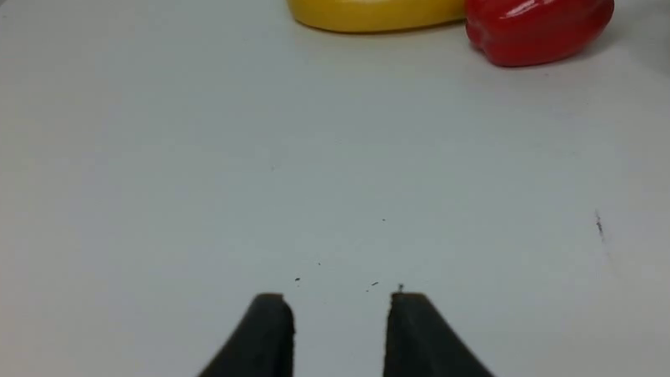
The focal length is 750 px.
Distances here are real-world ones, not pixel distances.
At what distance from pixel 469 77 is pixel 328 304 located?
0.202m

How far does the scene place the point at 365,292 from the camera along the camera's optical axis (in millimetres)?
328

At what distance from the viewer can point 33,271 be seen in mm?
341

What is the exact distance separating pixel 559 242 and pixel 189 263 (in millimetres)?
170

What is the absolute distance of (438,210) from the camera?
369 mm

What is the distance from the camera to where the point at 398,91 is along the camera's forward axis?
45.2 cm

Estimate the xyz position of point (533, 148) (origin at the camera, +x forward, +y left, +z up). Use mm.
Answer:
(406, -107, 22)

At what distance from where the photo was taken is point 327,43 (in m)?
0.498

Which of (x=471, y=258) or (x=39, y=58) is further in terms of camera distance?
(x=39, y=58)

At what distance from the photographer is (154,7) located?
1.777ft

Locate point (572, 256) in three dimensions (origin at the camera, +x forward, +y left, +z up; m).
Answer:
(0.343, -0.107, -0.031)

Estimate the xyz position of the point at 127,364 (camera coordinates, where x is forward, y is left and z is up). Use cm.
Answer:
(30.1, 8.2, -7.0)

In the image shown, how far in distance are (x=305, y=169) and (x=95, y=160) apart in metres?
0.114

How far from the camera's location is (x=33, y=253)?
0.350m

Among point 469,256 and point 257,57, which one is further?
point 257,57

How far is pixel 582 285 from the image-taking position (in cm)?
33.0

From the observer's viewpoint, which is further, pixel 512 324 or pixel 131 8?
pixel 131 8

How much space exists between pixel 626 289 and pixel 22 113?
338 mm

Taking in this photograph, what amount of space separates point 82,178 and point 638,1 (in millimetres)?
399

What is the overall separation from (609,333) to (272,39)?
293 mm

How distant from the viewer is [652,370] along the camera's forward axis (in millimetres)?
295
